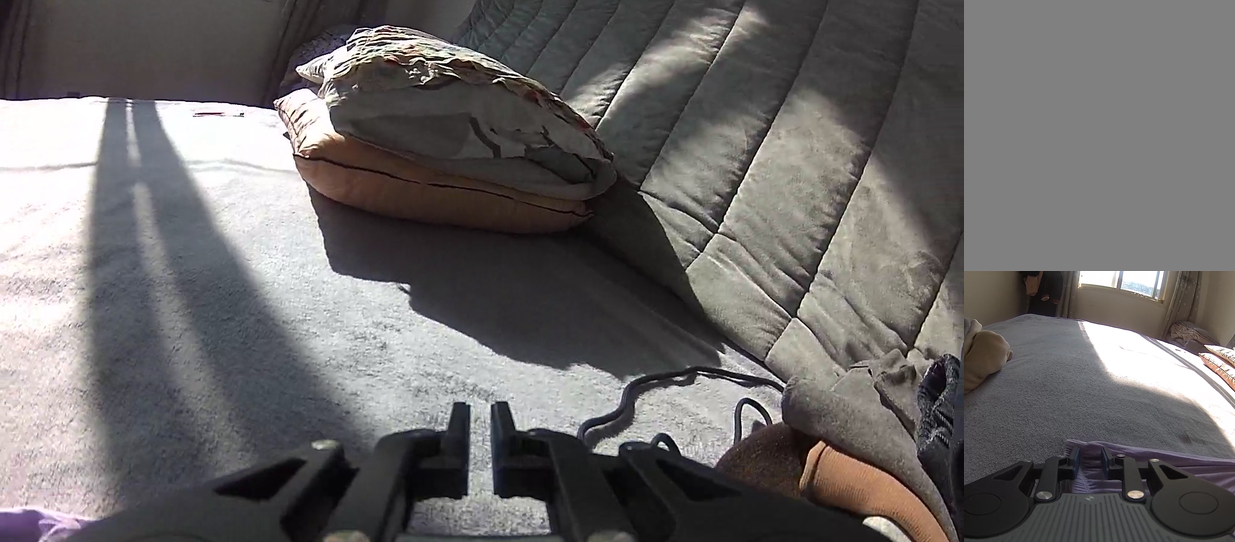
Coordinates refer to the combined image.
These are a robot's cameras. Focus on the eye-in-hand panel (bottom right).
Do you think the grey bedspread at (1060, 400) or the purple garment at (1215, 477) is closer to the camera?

the purple garment

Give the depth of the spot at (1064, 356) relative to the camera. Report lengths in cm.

42.3 centimetres

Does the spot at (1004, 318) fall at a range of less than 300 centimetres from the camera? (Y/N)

Y

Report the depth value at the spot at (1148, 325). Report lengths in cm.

203.0 centimetres

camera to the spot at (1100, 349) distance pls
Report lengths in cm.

54.9 centimetres

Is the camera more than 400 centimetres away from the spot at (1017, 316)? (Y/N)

N

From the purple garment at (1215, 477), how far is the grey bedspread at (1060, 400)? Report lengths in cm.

27.5 centimetres

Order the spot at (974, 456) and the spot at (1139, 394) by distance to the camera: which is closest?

the spot at (974, 456)

